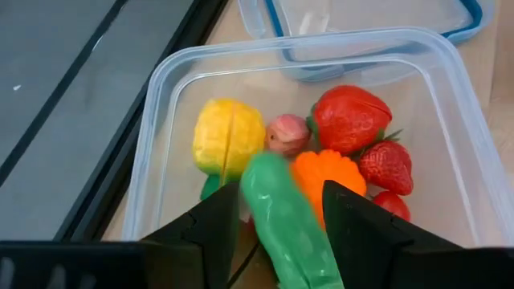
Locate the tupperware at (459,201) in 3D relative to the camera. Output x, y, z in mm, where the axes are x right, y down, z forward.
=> 132, 36, 170
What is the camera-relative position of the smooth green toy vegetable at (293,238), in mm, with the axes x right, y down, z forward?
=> 16, 43, 124
